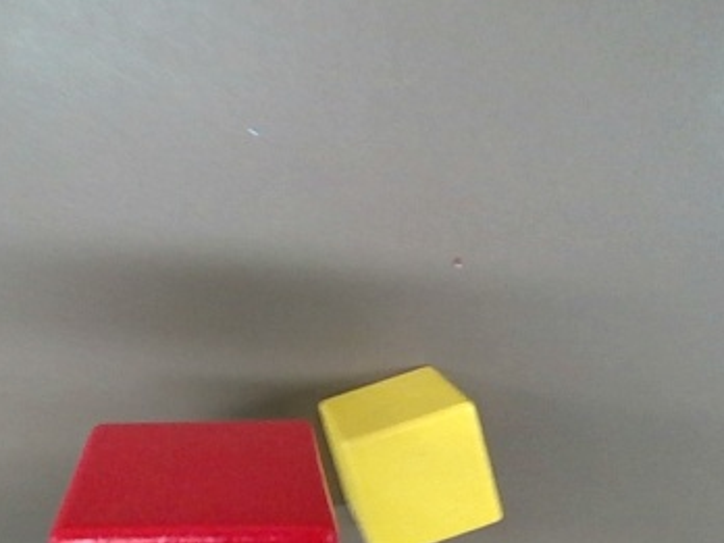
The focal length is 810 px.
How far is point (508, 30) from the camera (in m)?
0.300
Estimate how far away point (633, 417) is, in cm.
34.3
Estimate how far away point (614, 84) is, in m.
0.308
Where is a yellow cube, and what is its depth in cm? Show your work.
Pixel: (404, 433)
Endpoints: (386, 381), (439, 539)
Size in pixels = √((439 - 386)² + (539 - 381)²) = 167 px
Real size ≈ 6.2 cm
Distance = focal length · real size / size in pixels = 810 · 6.2 / 167 = 30.1 cm
